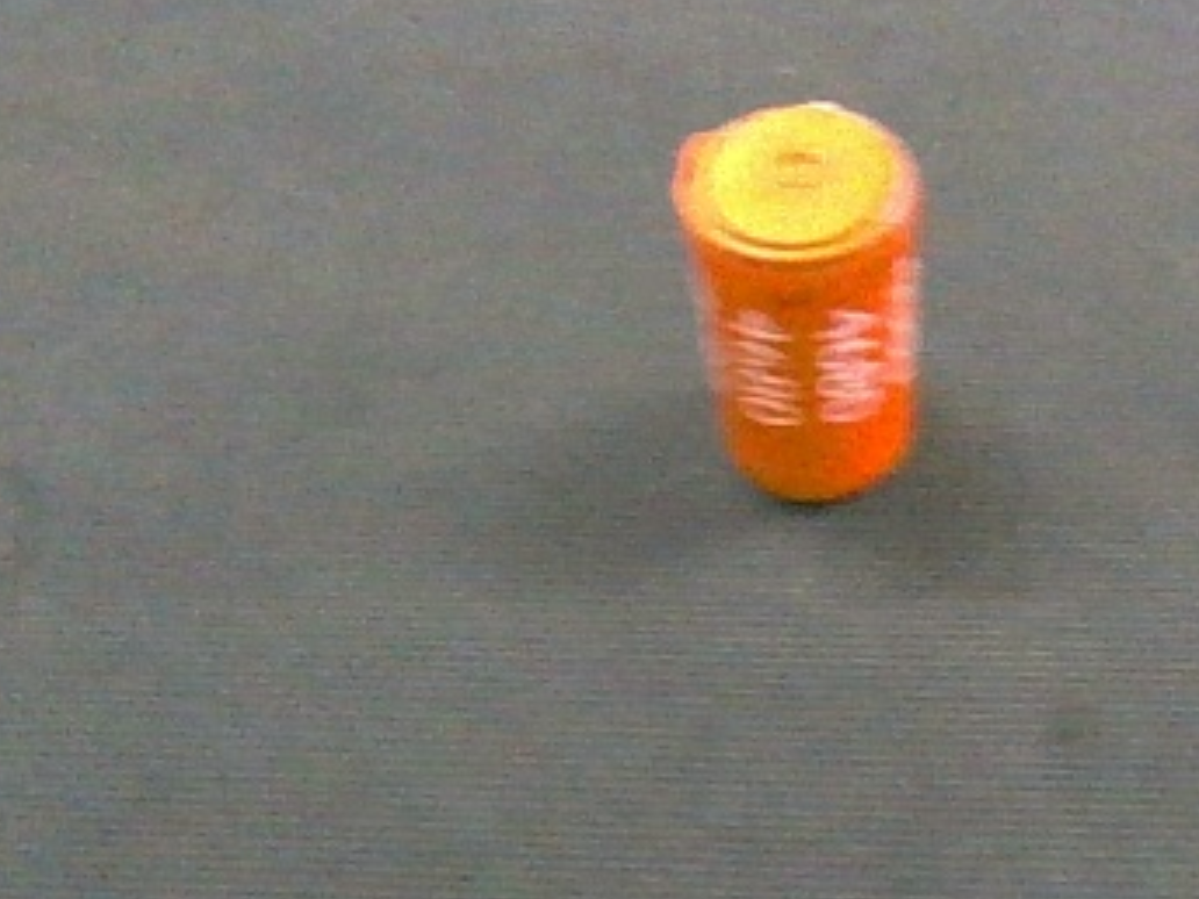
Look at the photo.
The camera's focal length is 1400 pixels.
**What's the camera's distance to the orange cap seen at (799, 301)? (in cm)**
25.5 cm

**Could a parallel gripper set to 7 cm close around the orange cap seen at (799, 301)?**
Yes

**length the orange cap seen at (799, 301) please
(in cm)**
8.4 cm

